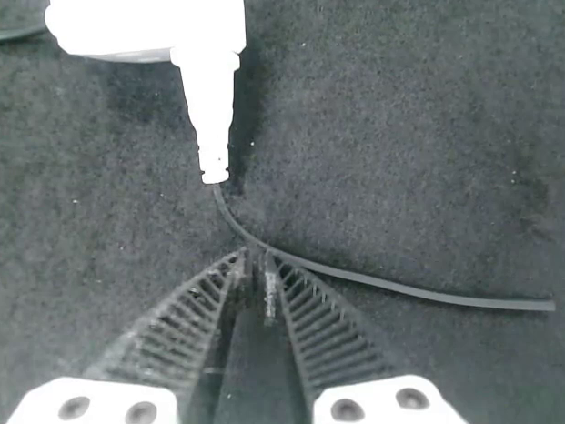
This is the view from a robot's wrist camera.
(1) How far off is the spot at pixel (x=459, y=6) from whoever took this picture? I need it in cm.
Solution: 14.6
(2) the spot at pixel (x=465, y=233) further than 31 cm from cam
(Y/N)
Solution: N
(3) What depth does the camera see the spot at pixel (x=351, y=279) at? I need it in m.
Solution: 0.136
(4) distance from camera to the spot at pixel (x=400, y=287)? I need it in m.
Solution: 0.137
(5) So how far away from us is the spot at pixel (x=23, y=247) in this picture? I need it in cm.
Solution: 12.9
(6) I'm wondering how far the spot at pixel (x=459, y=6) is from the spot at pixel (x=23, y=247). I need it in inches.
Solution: 6.6
